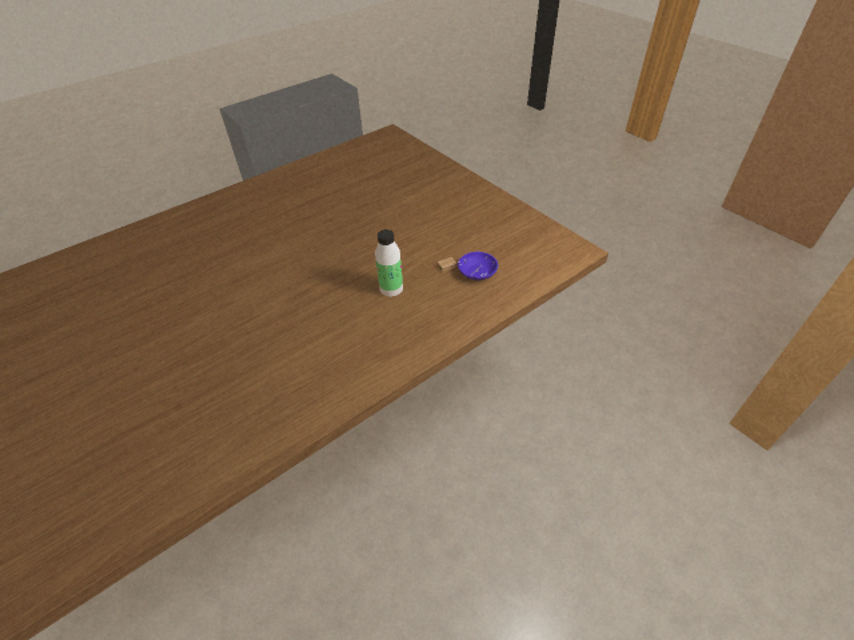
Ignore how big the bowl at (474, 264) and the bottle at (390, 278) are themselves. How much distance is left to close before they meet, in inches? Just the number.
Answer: 4.6
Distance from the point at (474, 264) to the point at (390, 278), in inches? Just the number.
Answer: 7.6
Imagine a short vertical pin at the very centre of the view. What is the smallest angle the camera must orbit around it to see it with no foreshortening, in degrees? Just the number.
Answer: 47
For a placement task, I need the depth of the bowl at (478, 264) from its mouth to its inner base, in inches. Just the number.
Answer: 0.8
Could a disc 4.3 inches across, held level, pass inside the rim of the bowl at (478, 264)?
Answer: Nope
